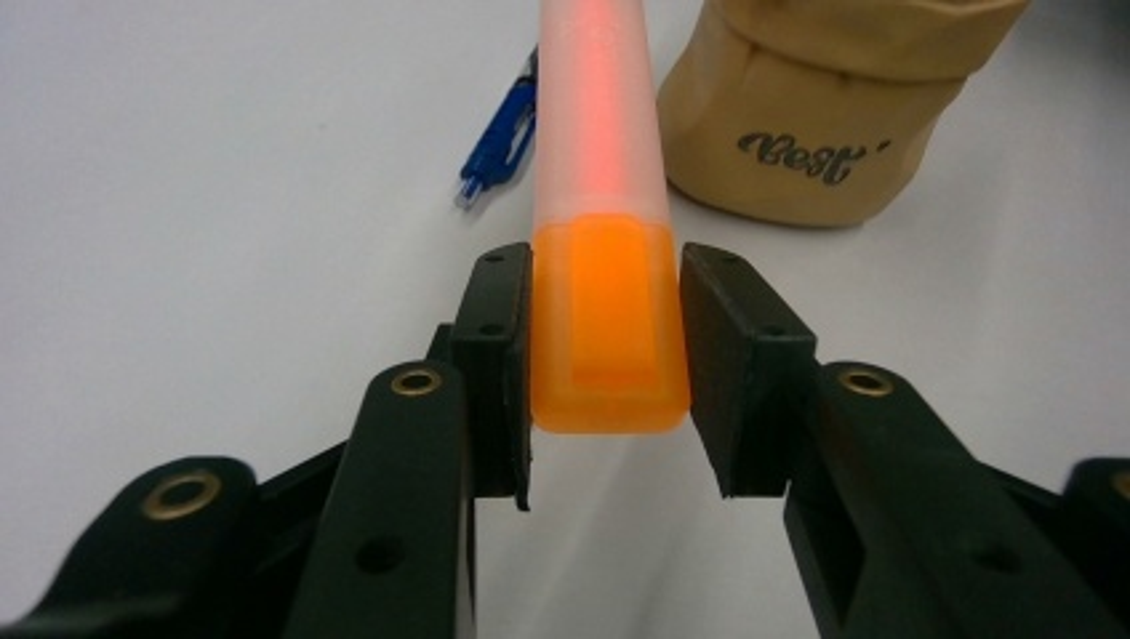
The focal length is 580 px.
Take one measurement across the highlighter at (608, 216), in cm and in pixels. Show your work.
Actual size ≈ 2.3 cm
Edge pixels: (534, 216), (667, 216)
Apparent size = 667 - 534 = 133 px
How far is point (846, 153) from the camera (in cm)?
16.0
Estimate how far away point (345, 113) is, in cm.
21.7
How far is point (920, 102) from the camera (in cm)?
14.8
